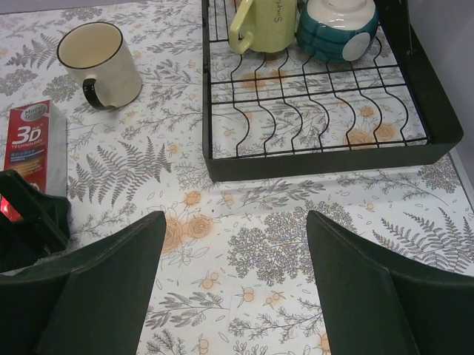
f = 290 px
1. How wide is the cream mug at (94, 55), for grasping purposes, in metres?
0.082 m
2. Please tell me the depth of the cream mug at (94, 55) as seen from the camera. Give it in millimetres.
413 mm
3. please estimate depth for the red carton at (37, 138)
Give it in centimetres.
38.1 cm
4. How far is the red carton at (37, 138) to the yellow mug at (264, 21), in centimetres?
34.2 cm
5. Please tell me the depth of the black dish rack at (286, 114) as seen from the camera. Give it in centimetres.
41.3 cm
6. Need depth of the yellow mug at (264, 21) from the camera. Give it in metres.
0.396 m
